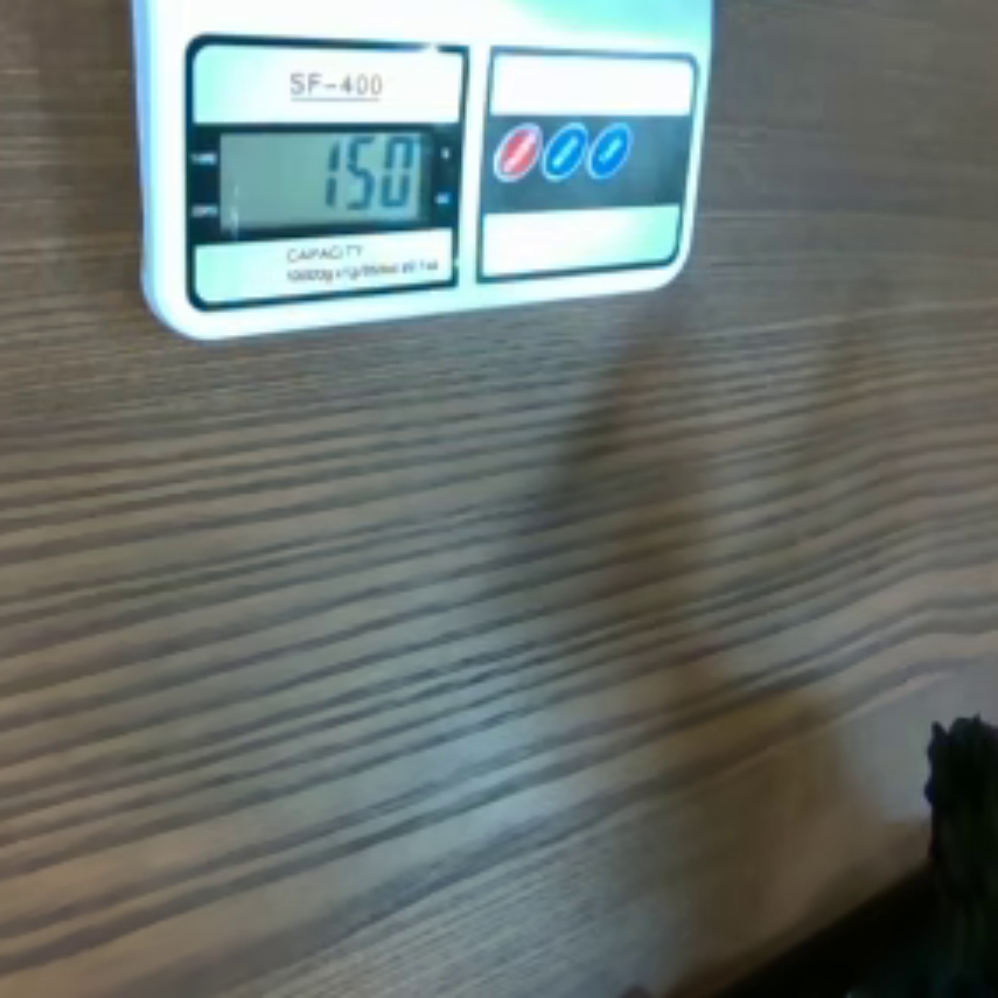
the display at (302,176) → the scale at (418,82) length	34 mm
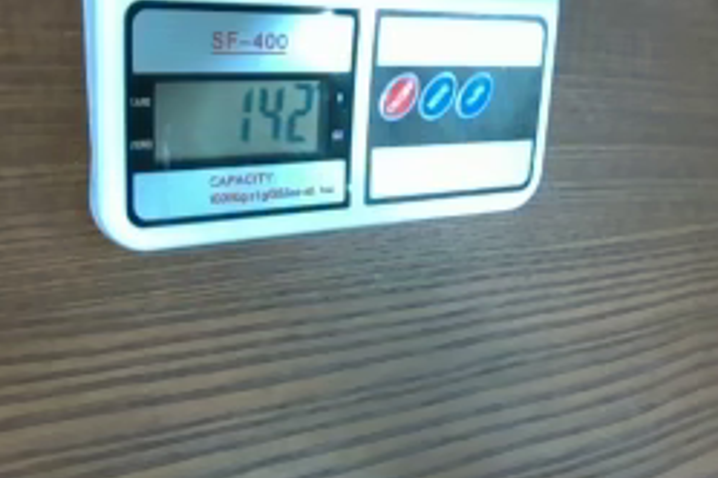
the scale at (318,41) → the display at (223,116) length	34 mm
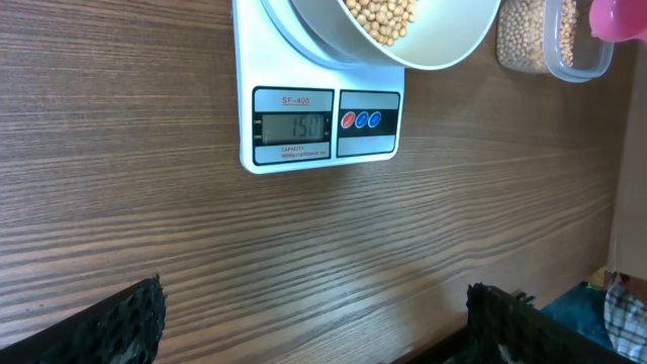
the scale at (319,100) → the pink scoop at (619,15) length	380 mm
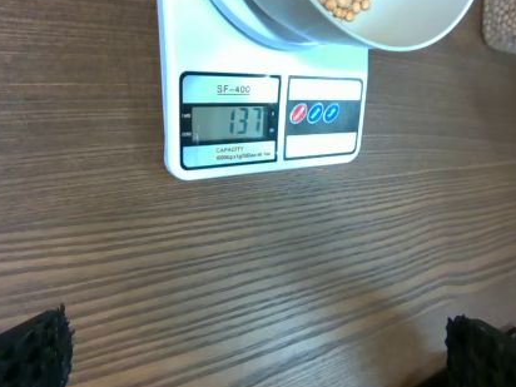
the scale at (263,89) → the bowl at (422,1) length	105 mm
